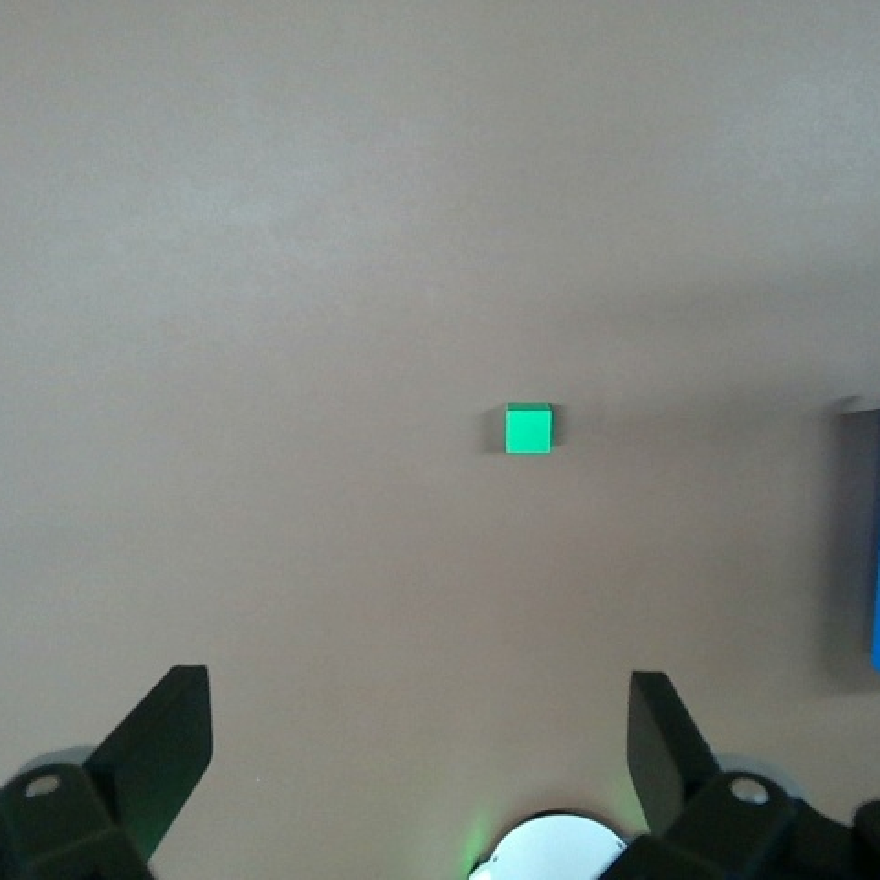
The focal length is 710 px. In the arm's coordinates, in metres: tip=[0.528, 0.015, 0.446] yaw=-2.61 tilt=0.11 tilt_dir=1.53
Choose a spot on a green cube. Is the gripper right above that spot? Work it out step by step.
Green cube: pixel (528, 431)
Going straight down, the gripper lands at: (484, 429)
Gap right in the image ≈ 0.036 m
Gap up in the image ≈ 0.000 m
Image right, in the arm's axes = (cos(yaw), sin(yaw)) = (cos(-2.61), sin(-2.61)) = (-0.862, -0.507)
Image up, in the arm's axes = (-sin(yaw), cos(yaw)) = (0.507, -0.862)
Move = gap right × image right + gap up × image up = 0.036 × (-0.862, -0.507) + 0.000 × (0.507, -0.862) = (-0.031, -0.018) m
Target = tip + move = (0.528, 0.015) + (-0.031, -0.018) = (0.497, -0.003) m
Length of the move = √((-0.031)² + (-0.018)²) = 0.036 m
Lined up (within 0.02 m)? 0.036 ≥ 0.02, so no
